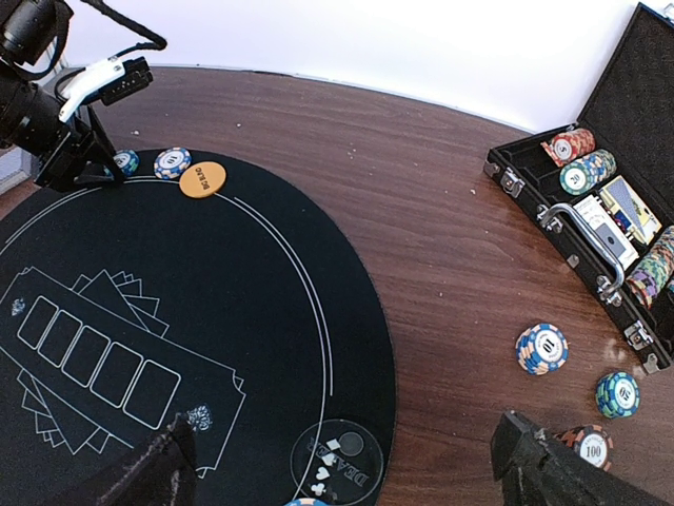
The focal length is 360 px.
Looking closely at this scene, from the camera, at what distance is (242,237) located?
304 millimetres

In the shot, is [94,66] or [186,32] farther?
[186,32]

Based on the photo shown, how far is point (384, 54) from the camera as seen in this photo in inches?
17.38

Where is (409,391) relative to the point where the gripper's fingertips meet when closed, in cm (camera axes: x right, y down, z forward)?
(4.7, 4.7, 14.9)

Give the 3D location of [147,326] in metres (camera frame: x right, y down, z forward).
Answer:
(-0.153, 0.060, 0.249)

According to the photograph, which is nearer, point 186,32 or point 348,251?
point 348,251

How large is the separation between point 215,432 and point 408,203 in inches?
10.30

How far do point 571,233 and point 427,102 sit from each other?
0.871 ft

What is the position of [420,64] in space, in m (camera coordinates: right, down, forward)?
(0.109, -0.256, 0.441)

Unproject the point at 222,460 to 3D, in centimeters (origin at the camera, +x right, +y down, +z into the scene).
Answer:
(-7.9, 13.9, 20.1)

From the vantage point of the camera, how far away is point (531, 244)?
0.327m

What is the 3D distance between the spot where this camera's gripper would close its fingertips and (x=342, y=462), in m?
0.139

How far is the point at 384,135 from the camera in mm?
404

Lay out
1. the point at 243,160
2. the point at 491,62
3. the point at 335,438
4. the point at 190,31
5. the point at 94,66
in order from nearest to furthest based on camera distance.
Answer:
the point at 335,438 < the point at 94,66 < the point at 243,160 < the point at 491,62 < the point at 190,31

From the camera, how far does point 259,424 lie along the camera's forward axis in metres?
0.218

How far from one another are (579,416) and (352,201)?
285 millimetres

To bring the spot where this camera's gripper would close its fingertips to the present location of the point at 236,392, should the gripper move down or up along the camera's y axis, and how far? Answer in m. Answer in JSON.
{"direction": "down", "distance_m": 0.045}

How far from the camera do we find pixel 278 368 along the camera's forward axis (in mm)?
242

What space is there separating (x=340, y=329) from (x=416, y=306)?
0.065 metres

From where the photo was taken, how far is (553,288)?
0.981ft

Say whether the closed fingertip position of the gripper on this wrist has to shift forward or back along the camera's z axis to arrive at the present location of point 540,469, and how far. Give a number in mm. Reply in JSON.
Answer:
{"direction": "back", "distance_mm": 26}

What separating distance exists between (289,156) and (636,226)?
0.416 meters

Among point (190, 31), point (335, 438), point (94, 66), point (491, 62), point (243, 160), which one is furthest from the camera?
point (190, 31)

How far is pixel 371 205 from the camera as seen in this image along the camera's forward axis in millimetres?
338

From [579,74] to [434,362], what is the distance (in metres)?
0.427

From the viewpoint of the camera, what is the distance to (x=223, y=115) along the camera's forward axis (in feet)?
1.344

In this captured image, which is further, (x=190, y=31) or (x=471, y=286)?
(x=190, y=31)
